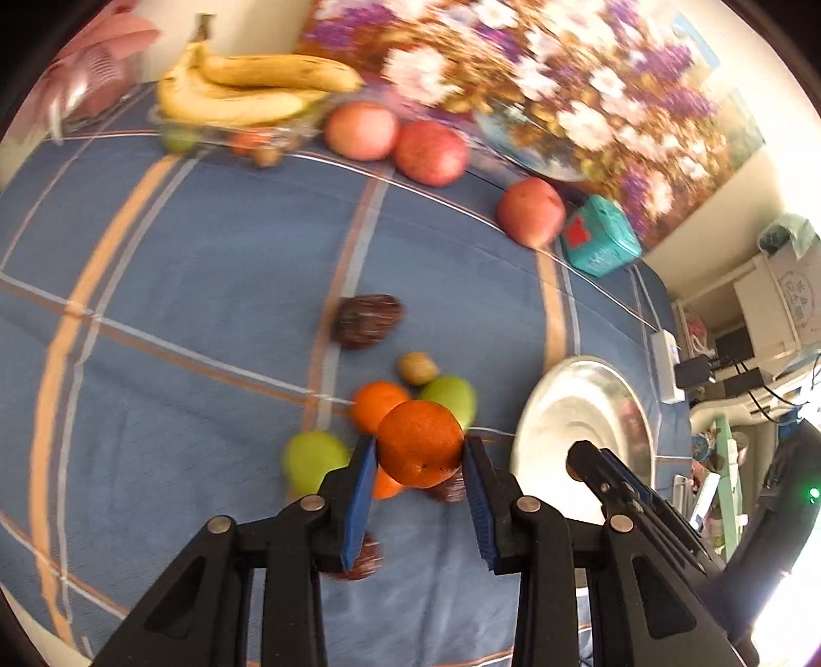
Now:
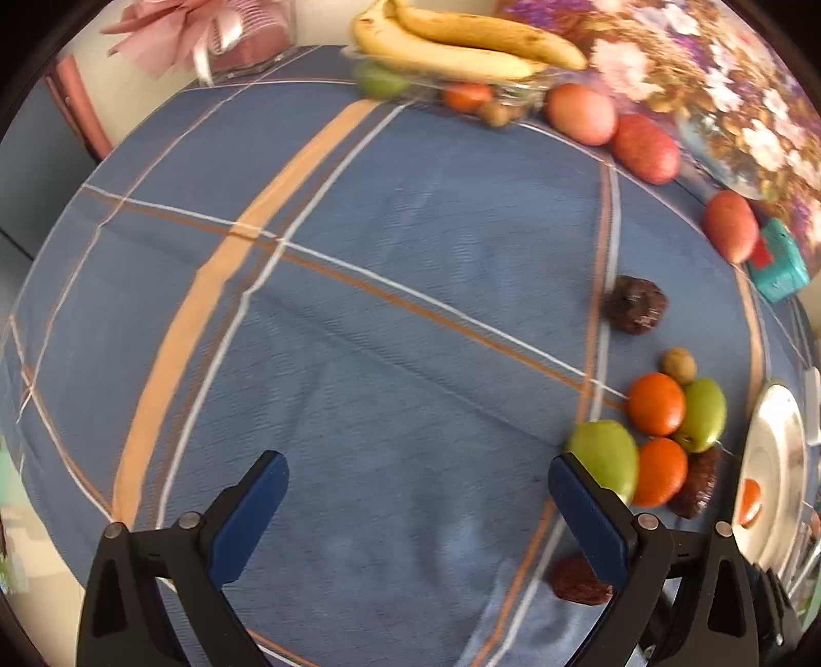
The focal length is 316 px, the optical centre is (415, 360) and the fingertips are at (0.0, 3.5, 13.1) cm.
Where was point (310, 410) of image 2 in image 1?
[123, 445]
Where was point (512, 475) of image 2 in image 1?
[255, 477]
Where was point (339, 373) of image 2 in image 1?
[137, 417]
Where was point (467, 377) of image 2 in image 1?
[213, 408]
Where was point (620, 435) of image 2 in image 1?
[318, 442]
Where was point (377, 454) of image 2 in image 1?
[165, 471]
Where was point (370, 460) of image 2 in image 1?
[162, 477]
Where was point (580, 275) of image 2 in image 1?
[312, 303]
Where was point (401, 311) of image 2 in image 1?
[167, 364]
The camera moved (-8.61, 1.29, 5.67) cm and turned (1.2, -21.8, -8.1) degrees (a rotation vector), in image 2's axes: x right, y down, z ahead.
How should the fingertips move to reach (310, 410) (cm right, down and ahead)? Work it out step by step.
In image 1: (123, 445)
Lens distortion: too large to triangulate
Estimated depth ~ 14.2 cm
Right of the camera ~ -5.0 cm
Down from the camera ~ 2.4 cm
From the fingertips = (right, down, depth) - fingertips = (-5.0, 2.4, 14.2) - (0.0, 3.5, 13.1) = (-5.0, -1.1, 1.1) cm
Between the fingers? maybe
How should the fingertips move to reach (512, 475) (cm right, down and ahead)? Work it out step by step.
In image 1: (255, 477)
Lens distortion: too large to triangulate
Estimated depth ~ 13.9 cm
Right of the camera ~ 4.7 cm
Down from the camera ~ 5.5 cm
From the fingertips = (right, down, depth) - fingertips = (4.7, 5.5, 13.9) - (0.0, 3.5, 13.1) = (4.7, 2.0, 0.8) cm
Between the fingers? no
